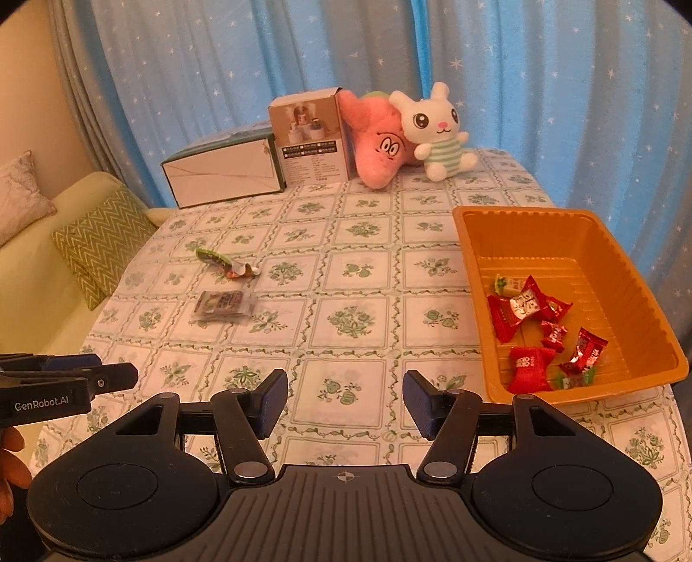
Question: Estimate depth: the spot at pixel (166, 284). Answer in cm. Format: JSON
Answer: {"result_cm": 47.3}

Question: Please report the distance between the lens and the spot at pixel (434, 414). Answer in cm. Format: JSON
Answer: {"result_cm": 9.3}

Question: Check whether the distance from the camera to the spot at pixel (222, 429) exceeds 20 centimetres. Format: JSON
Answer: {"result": false}

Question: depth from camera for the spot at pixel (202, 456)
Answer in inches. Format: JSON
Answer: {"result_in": 10.4}

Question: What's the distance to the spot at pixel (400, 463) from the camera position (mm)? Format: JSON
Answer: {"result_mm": 239}

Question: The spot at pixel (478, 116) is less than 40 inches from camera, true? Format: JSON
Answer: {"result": true}

